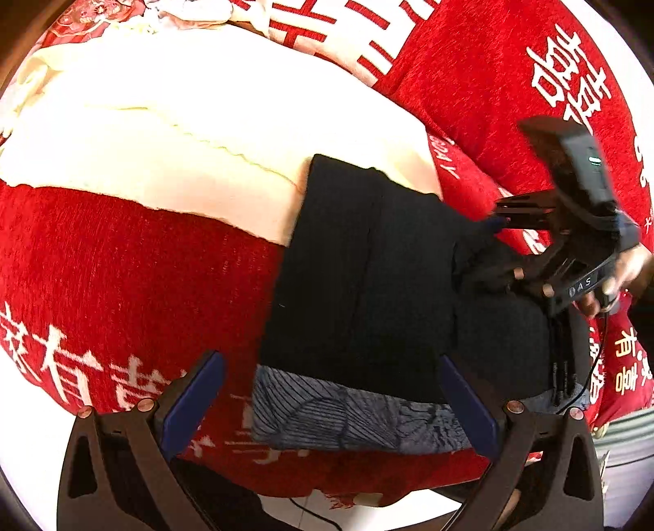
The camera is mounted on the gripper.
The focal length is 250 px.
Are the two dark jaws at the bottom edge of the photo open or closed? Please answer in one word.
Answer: Open
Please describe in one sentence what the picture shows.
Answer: A wide-angle view shows dark gripper jaws before a red surface with pale Chinese characters, on which black and cream fabrics are laid, while a hand at the right holds another dark gripping device.
Could you figure out which of the red cover at [123, 262] and the point at [204, 135] is farther away?
Answer: the point at [204, 135]
What is the direct line distance between point [325, 176] and the point at [204, 135], in centimeters? A rough figure will do.
Answer: 9 cm
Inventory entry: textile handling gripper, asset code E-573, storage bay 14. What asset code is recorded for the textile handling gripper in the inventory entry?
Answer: The recorded asset code is E-573.
